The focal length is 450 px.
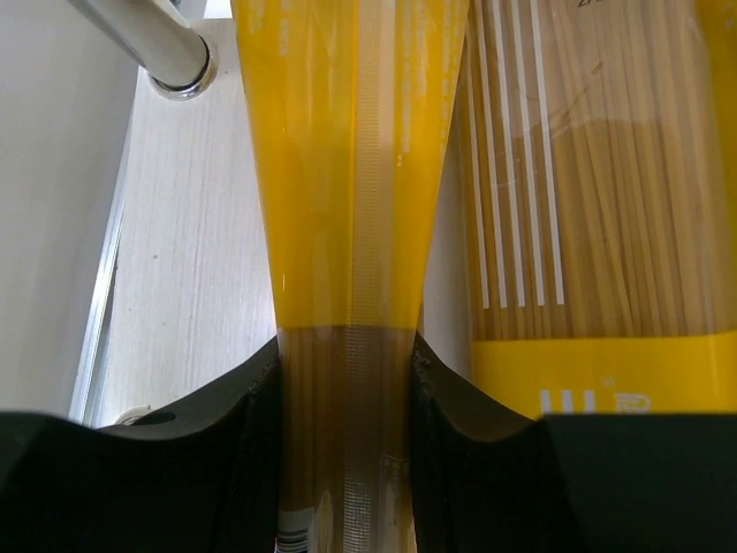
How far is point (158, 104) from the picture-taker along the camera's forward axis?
0.613 ft

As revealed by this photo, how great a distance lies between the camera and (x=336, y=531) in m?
0.107

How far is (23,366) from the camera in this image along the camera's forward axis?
0.852ft

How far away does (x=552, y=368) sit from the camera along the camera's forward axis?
136 mm

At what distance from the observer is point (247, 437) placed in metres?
0.081

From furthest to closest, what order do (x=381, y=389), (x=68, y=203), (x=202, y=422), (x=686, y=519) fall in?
(x=68, y=203), (x=381, y=389), (x=202, y=422), (x=686, y=519)

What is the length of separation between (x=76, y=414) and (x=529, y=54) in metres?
0.304

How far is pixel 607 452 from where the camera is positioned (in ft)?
0.107

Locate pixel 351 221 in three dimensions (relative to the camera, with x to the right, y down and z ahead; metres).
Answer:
(-0.004, -0.014, 0.107)

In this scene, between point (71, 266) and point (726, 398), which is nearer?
point (726, 398)

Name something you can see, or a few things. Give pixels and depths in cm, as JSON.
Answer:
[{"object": "shelf leg", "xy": [149, 39], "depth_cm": 16.0}, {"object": "yellow spaghetti pack", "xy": [351, 229], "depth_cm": 10.7}]

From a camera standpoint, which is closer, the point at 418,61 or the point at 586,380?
the point at 418,61

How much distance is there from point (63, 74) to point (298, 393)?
10.04 inches

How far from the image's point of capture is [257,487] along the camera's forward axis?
0.286 ft

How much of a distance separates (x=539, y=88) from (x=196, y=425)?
13.5 centimetres

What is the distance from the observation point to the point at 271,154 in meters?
0.108

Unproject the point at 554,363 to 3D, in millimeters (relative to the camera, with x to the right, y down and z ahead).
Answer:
(56, 25, 135)
